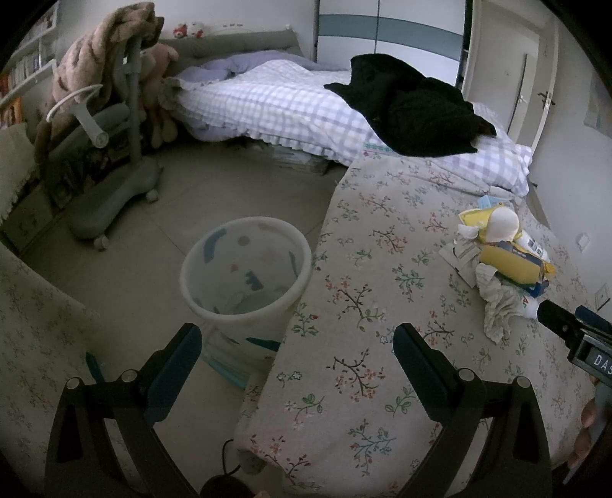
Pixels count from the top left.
Q1. Which sits further from the lens, the tiled floor at pixel <191, 184> or pixel <124, 256>? Not visible? Then just say 'NOT_FOUND'.
A1. The tiled floor at pixel <191, 184> is deeper.

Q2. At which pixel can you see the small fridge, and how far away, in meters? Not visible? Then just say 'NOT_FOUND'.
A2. NOT_FOUND

Q3. Point to the black garment, then give the depth in meters. Not visible? Then just say 'NOT_FOUND'.
A3. <413, 107>, 0.434 m

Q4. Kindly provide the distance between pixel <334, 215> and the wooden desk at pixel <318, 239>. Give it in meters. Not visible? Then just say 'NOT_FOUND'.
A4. NOT_FOUND

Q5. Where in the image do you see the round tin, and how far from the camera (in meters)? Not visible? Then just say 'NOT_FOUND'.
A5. NOT_FOUND

Q6. What's the distance from my viewpoint to the white bin? Give it in meters. Not visible? Then just say 'NOT_FOUND'.
A6. About 0.429 m.

